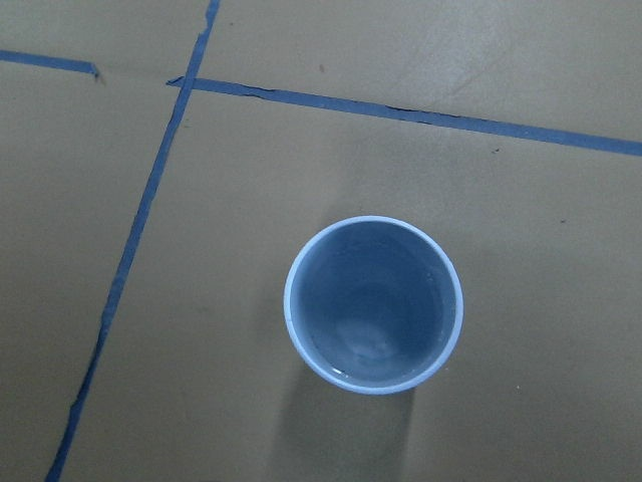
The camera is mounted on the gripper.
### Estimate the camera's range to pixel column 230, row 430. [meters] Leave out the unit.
0.298

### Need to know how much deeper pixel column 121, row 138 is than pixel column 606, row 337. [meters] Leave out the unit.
0.079

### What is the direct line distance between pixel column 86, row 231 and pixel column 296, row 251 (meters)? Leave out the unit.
0.161

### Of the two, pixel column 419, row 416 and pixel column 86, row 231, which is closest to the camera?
pixel column 419, row 416

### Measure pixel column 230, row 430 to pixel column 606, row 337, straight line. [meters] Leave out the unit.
0.242

